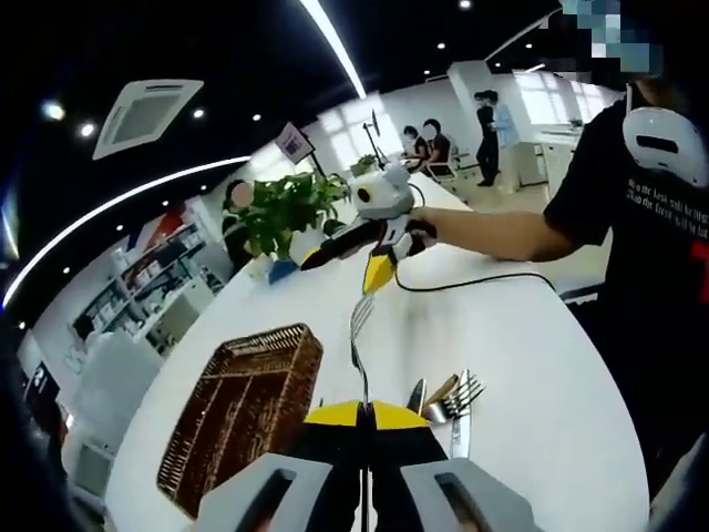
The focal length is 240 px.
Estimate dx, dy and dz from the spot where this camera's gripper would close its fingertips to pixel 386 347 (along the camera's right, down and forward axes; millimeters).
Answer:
(29, 34, 202)

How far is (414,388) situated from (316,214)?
588mm

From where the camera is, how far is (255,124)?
3.151 meters

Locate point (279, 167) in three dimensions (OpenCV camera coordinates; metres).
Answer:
(-1.890, -2.591, 4.306)

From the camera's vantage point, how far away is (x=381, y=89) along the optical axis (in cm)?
342.8

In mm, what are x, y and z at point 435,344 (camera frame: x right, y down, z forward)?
(91, 74, 295)

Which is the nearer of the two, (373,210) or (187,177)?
(373,210)

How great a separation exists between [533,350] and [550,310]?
74mm

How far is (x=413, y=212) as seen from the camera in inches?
12.45

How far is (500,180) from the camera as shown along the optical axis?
2.733 meters

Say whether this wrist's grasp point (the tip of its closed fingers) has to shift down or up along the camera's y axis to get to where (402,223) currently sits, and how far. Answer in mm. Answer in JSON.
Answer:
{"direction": "up", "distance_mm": 134}

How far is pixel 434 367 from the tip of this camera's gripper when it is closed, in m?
0.171

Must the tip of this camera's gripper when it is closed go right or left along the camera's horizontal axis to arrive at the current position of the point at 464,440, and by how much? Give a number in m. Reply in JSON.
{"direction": "right", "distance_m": 0.095}

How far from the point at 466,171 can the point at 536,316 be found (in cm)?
475.0

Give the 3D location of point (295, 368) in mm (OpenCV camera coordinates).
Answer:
(-96, 107, 288)

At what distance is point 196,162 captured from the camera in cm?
302.1

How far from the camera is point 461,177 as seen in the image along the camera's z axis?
13.007 ft

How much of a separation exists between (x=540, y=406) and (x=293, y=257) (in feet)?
2.453

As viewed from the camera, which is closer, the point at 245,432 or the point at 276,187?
the point at 245,432

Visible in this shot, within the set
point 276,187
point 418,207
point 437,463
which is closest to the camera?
point 437,463

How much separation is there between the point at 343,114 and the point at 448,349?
5.084 m

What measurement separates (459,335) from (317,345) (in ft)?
0.708

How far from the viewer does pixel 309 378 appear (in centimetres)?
31.1

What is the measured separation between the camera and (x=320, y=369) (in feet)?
1.110

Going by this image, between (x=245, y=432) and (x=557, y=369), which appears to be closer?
(x=557, y=369)

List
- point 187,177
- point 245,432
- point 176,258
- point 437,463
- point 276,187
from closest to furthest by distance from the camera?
point 437,463, point 245,432, point 276,187, point 176,258, point 187,177

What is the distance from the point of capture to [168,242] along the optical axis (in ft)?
8.641
